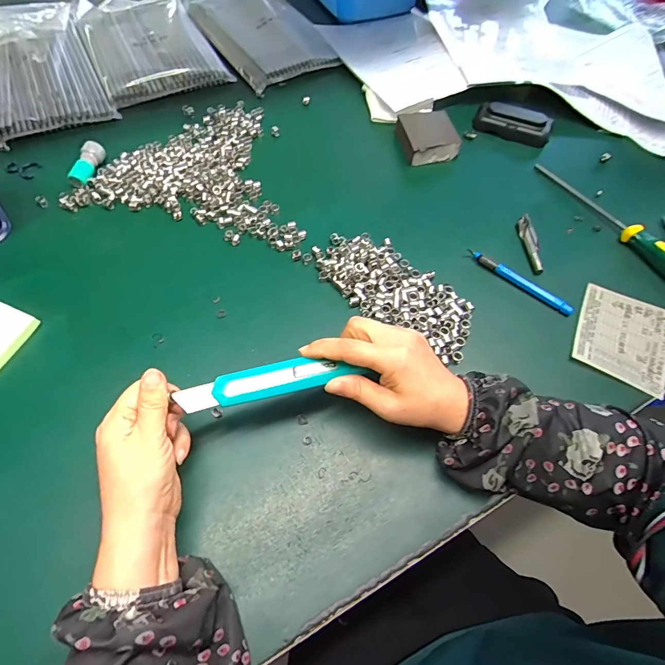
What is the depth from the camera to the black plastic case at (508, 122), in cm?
55.2
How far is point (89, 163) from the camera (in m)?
0.47
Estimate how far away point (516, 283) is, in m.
0.42
